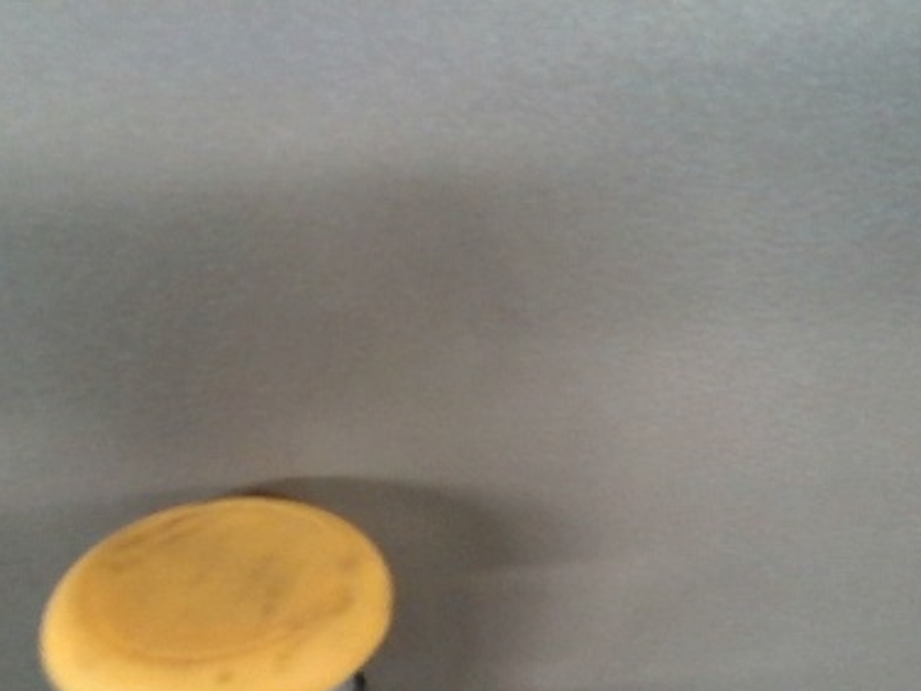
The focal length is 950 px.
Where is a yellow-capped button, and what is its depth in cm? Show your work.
Location: (213, 616)
Edges: (43, 649), (392, 586)
Span in pixels = sqrt((392 - 43)**2 + (649 - 586)**2) = 355 px
Actual span ~ 3.9 cm
Depth = focal length * actual span / span in pixels = 950 * 3.9 / 355 = 10.4 cm
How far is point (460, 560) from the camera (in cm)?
13.3
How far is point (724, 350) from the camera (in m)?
0.120
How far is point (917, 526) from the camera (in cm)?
12.9
